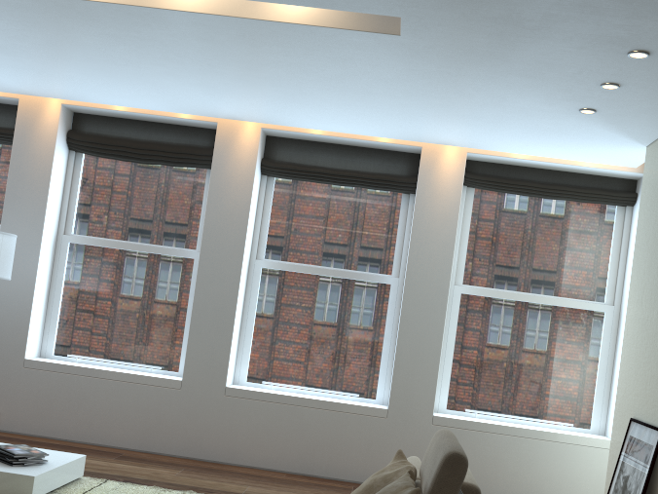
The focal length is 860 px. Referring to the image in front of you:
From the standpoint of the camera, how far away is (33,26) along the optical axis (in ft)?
18.6

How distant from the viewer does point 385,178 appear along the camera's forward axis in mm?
7873

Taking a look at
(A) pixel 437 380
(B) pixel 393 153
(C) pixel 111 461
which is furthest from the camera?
(B) pixel 393 153

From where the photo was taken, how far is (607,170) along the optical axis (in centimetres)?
754

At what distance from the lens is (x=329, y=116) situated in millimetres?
6993

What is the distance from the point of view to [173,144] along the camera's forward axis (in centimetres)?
811

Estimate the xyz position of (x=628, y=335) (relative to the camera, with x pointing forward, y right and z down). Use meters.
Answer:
(6.31, 2.21, 0.65)

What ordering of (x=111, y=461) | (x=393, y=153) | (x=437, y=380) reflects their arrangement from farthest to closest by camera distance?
(x=393, y=153)
(x=437, y=380)
(x=111, y=461)

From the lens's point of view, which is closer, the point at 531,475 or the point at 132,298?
the point at 531,475

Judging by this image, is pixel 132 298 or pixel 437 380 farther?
pixel 132 298

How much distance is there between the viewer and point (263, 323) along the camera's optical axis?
313 inches

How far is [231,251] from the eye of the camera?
25.3ft

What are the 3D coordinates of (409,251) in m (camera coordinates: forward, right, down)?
(7.59, 0.71, 0.04)

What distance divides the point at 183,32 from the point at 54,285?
12.0 ft

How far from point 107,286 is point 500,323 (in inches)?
144

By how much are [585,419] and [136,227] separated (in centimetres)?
450

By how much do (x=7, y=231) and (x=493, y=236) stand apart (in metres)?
4.42

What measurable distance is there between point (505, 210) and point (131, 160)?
11.5ft

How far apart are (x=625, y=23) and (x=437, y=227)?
351 cm

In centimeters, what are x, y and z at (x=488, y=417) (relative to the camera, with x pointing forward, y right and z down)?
(772, 144, 154)

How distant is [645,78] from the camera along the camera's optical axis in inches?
197

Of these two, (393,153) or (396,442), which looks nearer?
(396,442)

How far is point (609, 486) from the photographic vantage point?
5837 mm
